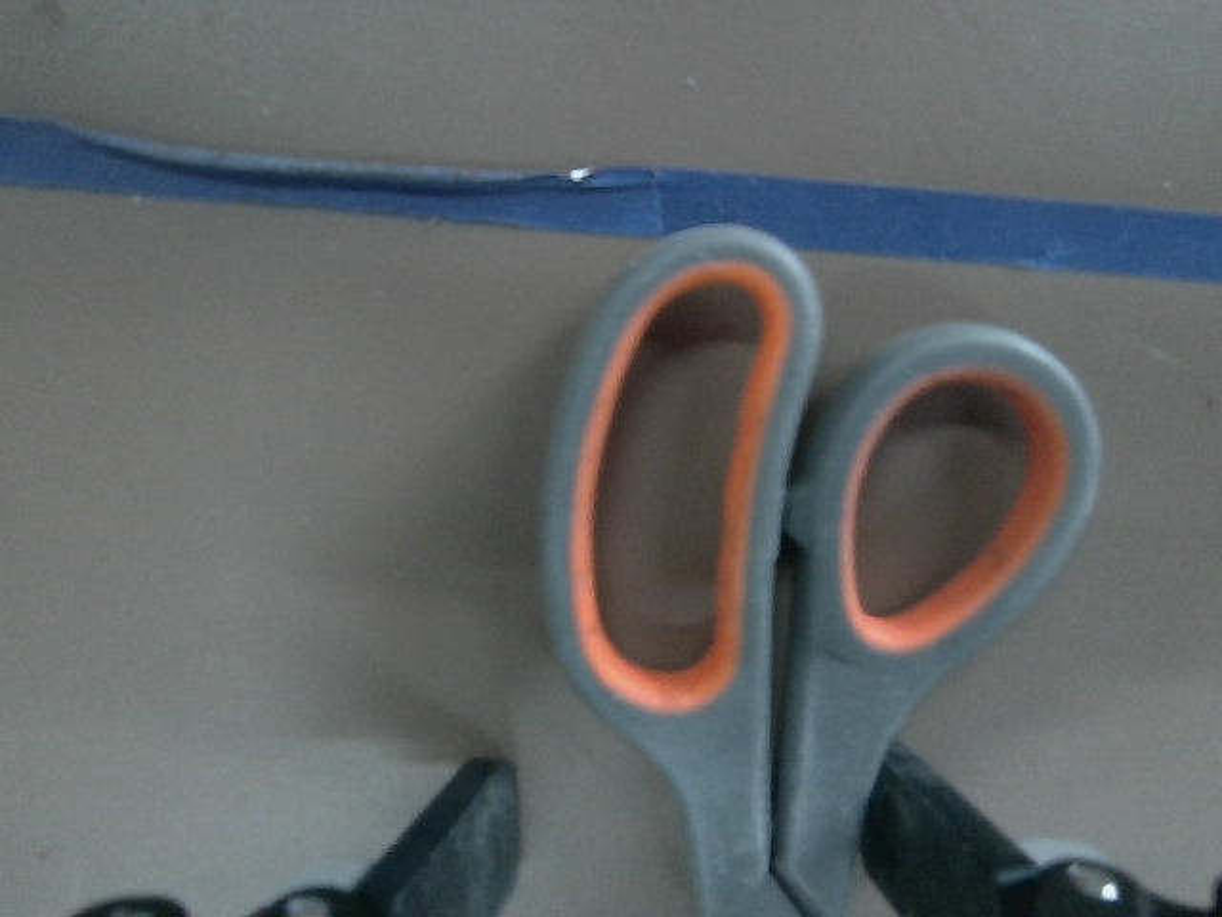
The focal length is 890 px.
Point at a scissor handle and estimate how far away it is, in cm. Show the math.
Position in the image: (697, 717)
Endpoints: (542, 552), (772, 574)
Size in the image = √((772 - 542)² + (574 - 552)²) = 231 px
True size ≈ 3.5 cm
Depth = focal length · true size / size in the image = 890 · 3.5 / 231 = 13.5 cm
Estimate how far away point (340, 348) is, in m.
0.130
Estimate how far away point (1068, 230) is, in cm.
13.2
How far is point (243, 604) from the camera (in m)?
0.135
